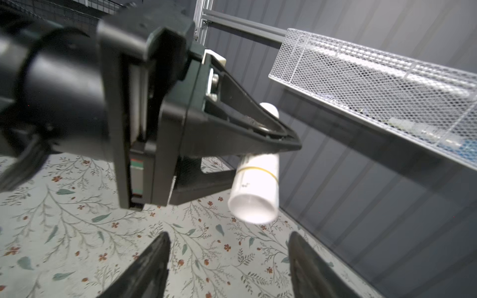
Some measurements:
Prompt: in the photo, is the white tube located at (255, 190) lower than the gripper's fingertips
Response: no

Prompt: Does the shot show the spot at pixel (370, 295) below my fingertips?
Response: yes

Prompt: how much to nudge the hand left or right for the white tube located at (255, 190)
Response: right 0.5 in

